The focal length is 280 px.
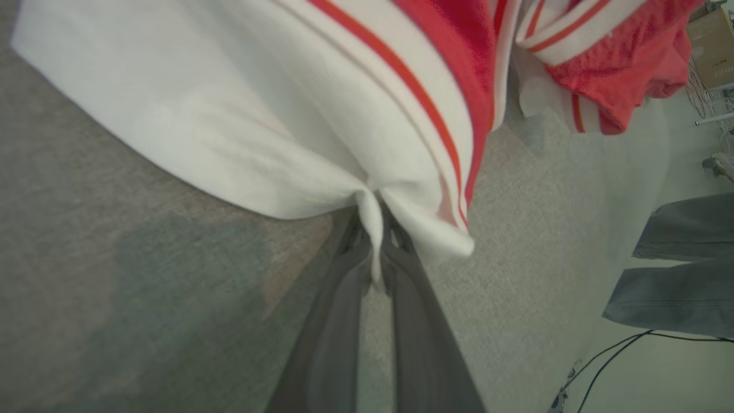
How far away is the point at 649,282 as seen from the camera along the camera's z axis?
1.634 feet

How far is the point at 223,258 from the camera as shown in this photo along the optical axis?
88 millimetres

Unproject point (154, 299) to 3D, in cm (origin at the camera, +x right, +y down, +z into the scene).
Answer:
(-6.1, 2.8, 7.8)

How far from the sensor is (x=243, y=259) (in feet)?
0.300

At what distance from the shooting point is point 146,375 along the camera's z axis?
2.93 inches

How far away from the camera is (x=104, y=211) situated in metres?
0.074

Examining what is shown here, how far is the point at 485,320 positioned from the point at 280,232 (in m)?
0.119

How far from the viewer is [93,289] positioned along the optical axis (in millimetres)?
69

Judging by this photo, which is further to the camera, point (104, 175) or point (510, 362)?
point (510, 362)

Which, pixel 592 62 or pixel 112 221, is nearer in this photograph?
pixel 112 221

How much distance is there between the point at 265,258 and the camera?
0.095 meters

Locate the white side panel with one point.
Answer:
(229,115)

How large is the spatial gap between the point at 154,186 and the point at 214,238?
0.023 metres

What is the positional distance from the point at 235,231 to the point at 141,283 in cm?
2.9

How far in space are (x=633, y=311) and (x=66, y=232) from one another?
738mm

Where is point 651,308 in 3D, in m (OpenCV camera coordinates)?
(0.499, 0.191, 0.477)

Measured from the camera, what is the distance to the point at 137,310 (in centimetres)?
7.5

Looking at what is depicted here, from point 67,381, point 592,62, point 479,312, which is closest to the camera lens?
point 67,381
